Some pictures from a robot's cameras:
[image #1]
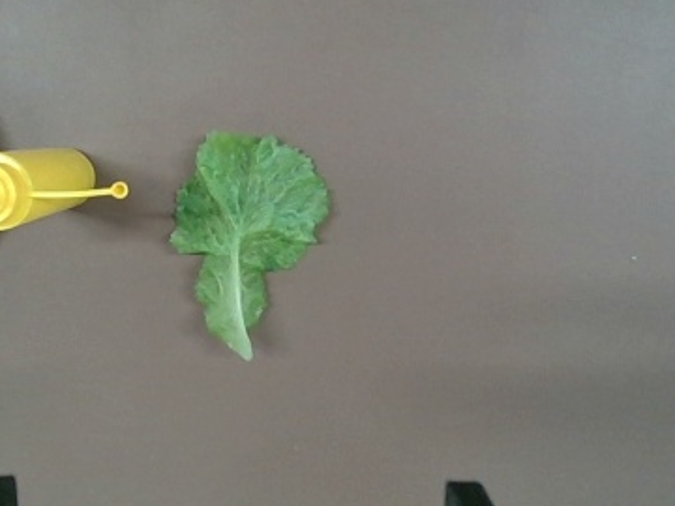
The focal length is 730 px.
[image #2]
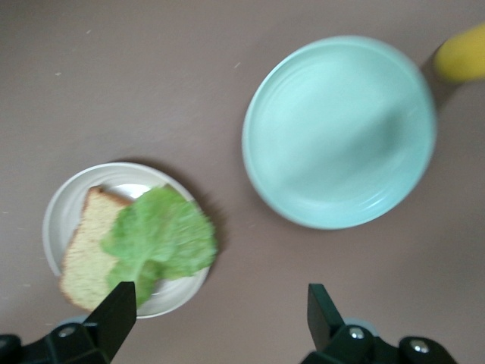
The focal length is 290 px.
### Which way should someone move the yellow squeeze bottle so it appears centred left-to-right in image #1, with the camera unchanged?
Right

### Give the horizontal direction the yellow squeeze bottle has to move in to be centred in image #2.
Left

